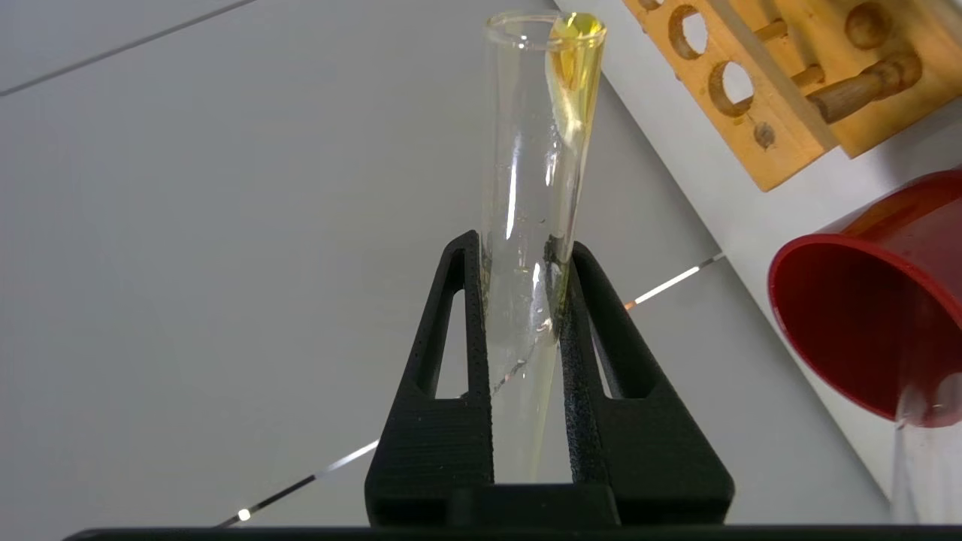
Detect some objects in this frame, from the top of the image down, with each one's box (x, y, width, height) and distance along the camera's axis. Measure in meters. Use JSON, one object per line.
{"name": "wooden test tube rack", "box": [623, 0, 339, 191], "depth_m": 0.231}
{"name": "red plastic cup", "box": [769, 170, 193, 351], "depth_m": 0.224}

